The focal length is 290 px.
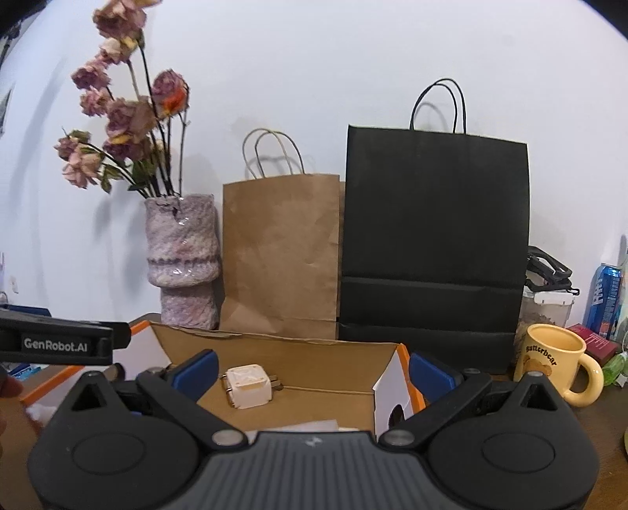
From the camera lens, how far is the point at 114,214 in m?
0.578

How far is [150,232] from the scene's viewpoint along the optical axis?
16.14 inches

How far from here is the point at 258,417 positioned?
0.283 meters

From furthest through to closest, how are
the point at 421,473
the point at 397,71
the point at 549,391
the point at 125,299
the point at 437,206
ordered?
the point at 125,299
the point at 397,71
the point at 437,206
the point at 549,391
the point at 421,473

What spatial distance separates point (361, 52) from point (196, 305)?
0.525m

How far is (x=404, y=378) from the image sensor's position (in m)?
0.249

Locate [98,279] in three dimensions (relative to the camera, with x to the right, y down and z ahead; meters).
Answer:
(-0.594, -0.012, 0.640)

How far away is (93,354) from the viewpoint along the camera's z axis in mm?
124

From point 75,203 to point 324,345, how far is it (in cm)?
81.7

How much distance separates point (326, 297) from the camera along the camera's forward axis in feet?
1.383

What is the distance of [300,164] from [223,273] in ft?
0.741

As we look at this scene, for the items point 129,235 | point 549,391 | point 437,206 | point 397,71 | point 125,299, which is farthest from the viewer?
point 125,299

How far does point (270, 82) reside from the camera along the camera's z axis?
1.409ft

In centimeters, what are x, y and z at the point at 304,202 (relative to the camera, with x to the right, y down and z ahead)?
(-1.5, -11.8, 41.3)

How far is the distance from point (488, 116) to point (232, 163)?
1.504 ft

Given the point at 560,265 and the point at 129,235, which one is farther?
the point at 129,235

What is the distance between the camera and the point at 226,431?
5.8 centimetres

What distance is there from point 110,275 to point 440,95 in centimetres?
83.4

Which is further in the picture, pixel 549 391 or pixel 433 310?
pixel 433 310

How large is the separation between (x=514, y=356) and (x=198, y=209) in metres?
0.529

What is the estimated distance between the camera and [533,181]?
0.373 metres

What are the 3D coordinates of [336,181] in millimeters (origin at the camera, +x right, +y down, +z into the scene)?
(32, -149, 407)

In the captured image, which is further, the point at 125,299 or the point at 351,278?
the point at 125,299
